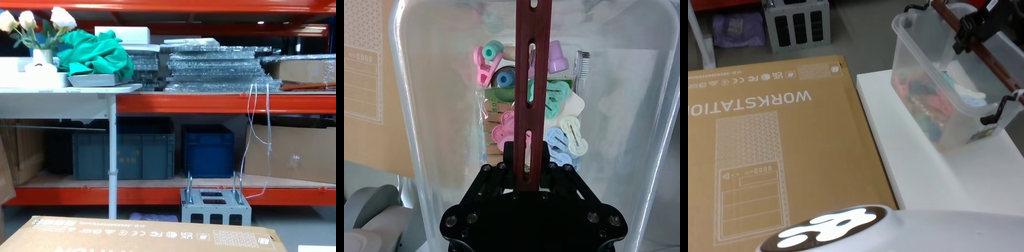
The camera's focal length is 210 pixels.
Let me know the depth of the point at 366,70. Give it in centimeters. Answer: 46.9 cm
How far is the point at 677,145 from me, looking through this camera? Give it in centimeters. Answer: 103.1 cm
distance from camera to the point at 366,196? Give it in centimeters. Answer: 54.4 cm
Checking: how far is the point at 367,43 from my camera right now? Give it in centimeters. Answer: 45.0 cm
